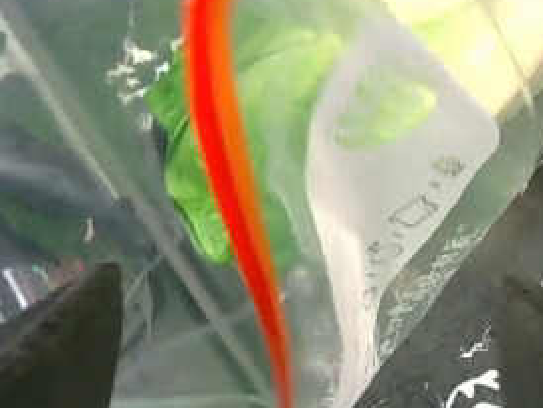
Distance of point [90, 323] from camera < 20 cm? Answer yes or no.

yes

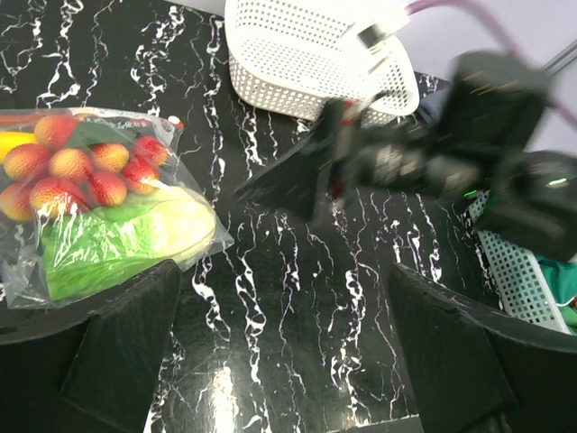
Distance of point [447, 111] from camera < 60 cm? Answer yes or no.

yes

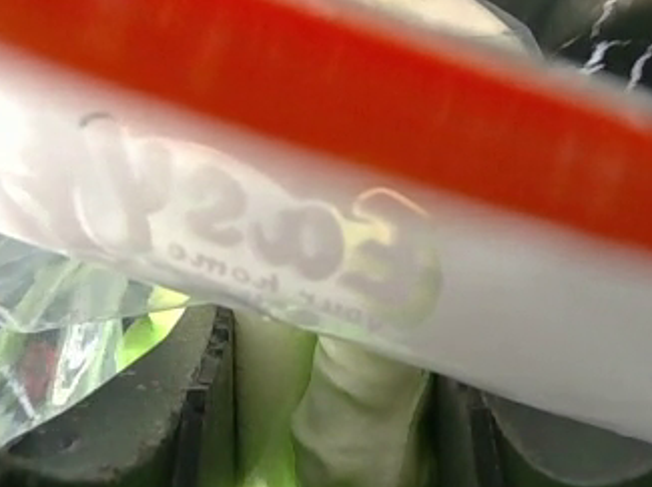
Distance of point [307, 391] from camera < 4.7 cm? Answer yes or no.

no

